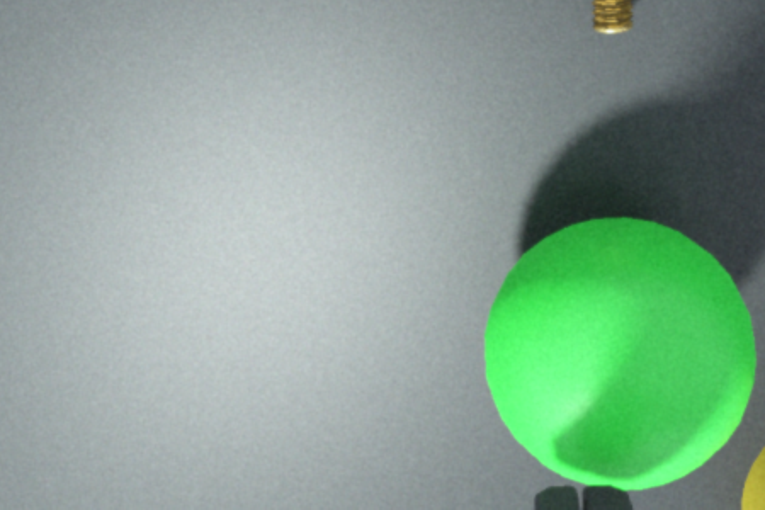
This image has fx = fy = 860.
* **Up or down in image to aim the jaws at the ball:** up
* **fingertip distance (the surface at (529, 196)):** 2 inches
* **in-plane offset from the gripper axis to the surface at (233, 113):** 2 inches to the left; 2 inches up
